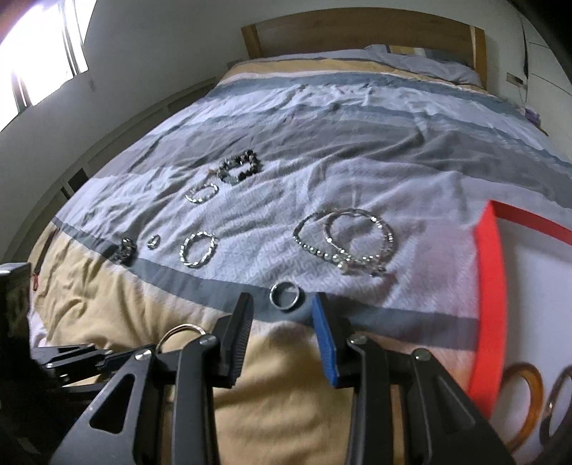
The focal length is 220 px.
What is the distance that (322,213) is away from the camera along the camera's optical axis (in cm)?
19.2

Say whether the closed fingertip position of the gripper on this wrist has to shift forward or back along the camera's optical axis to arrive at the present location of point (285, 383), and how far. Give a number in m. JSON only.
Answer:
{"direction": "back", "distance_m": 0.026}

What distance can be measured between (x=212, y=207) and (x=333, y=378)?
21.5cm

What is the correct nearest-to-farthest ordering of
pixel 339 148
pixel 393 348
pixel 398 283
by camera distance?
pixel 393 348 → pixel 398 283 → pixel 339 148

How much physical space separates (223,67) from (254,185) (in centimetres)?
200.8

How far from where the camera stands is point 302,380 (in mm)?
103

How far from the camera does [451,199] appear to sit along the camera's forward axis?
17.3cm

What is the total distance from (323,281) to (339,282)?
0.011m

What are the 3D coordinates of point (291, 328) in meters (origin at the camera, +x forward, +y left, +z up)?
(0.126, -0.005, -0.053)

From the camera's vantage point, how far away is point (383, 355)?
6.1cm

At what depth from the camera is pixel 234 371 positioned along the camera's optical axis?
69 millimetres

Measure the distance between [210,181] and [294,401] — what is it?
0.270m

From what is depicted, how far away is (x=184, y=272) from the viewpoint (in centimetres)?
18.5

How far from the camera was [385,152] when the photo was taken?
24.2cm

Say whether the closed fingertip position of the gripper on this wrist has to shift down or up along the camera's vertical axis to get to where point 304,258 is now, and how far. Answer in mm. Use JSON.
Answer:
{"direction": "up", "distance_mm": 23}

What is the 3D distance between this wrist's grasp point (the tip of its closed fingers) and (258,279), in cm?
3.7

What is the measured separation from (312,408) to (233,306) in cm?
8.9

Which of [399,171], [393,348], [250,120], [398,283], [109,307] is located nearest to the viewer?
[393,348]

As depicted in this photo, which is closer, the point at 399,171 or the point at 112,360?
the point at 112,360

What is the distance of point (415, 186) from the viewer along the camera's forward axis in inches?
7.65

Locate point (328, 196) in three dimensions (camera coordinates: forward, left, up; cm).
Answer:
(20.6, -4.4, 4.2)

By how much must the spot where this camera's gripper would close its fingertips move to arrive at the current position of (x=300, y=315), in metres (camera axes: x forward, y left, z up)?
(0.003, -0.010, -0.010)

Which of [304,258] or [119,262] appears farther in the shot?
[119,262]

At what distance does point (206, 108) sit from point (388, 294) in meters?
0.853

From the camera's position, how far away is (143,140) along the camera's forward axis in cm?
63.3

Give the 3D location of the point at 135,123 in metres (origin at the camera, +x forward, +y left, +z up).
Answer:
(1.075, 0.993, 0.788)

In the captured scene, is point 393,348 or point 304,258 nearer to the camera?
point 393,348
